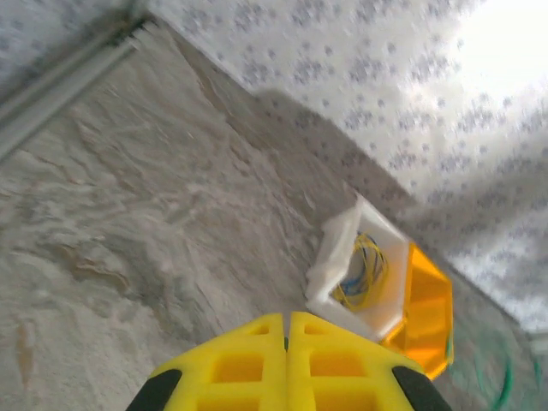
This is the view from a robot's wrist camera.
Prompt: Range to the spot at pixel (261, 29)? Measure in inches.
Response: 19.2 inches.

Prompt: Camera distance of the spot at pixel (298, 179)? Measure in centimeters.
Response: 56.1 centimeters.

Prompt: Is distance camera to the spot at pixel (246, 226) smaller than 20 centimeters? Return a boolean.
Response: False

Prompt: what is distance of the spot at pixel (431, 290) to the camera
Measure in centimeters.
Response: 58.8 centimeters.

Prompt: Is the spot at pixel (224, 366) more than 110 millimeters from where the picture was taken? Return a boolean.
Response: False

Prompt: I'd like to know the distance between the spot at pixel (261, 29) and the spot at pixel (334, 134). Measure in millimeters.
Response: 209 millimeters.

